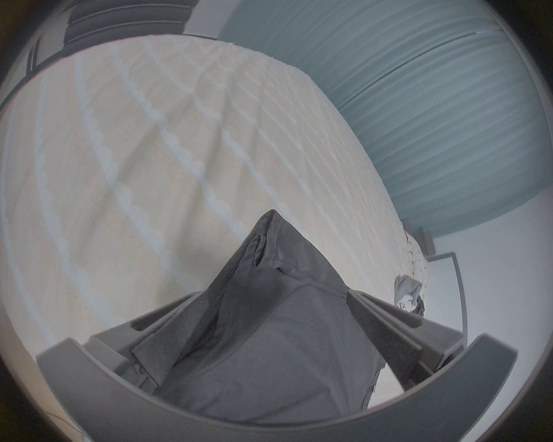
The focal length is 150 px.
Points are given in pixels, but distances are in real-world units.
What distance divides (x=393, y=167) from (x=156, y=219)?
5.348ft

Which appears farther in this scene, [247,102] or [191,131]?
[247,102]

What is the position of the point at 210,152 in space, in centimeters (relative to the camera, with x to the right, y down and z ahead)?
(-7.9, -8.4, 16.5)

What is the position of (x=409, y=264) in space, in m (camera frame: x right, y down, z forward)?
(0.997, 0.318, 0.854)

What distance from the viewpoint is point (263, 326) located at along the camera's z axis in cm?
14.0

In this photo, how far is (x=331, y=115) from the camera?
0.633m

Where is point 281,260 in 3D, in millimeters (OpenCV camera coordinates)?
(8, 48, 179)

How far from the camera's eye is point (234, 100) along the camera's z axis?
22.4 cm

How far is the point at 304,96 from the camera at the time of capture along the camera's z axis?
487mm

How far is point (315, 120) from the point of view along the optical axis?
1.441 ft

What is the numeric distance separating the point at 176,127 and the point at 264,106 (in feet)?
0.700

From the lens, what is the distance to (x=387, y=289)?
0.433 meters

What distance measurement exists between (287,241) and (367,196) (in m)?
0.487

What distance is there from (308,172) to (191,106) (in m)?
0.237

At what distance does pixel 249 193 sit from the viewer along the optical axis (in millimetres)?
187

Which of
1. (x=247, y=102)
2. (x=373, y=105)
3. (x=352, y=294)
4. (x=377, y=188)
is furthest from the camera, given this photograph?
(x=373, y=105)

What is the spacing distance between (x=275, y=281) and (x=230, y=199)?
0.107 metres

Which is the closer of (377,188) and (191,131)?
(191,131)

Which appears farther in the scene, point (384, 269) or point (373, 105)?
point (373, 105)

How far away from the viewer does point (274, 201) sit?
0.210 metres

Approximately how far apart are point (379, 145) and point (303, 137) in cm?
122.1

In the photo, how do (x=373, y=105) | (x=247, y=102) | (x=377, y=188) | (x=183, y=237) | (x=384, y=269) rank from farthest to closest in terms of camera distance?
(x=373, y=105) → (x=377, y=188) → (x=384, y=269) → (x=247, y=102) → (x=183, y=237)

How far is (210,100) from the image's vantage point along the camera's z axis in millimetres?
188
